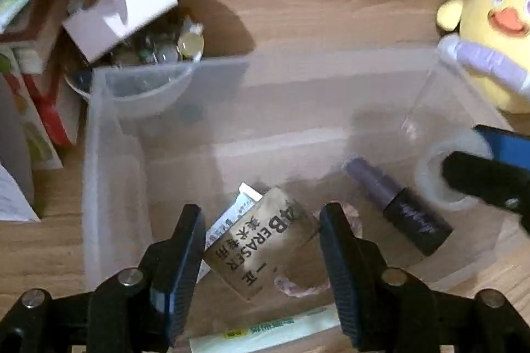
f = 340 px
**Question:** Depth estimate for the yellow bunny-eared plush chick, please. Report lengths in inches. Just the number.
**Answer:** 9.4

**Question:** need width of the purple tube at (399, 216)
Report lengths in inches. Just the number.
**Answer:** 1.0

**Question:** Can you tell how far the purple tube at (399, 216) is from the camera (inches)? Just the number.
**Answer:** 7.9

